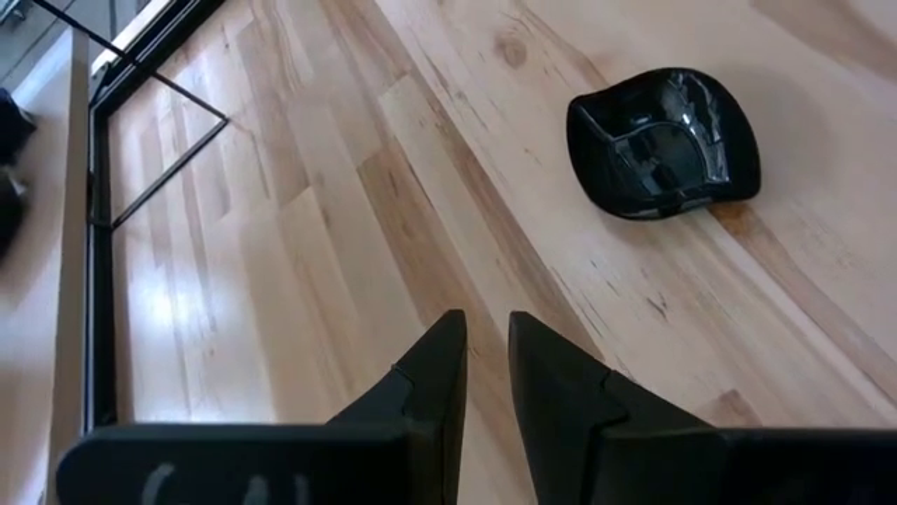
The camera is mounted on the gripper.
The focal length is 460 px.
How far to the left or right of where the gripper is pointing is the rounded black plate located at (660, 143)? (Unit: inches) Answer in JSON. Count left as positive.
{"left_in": -4.0}
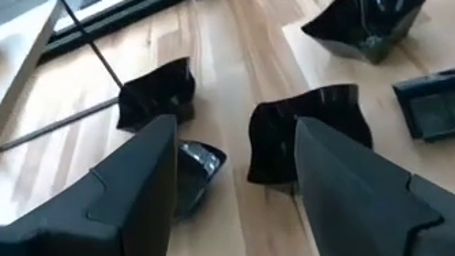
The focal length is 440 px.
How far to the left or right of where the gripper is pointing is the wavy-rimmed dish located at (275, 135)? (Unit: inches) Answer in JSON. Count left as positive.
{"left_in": -1.9}
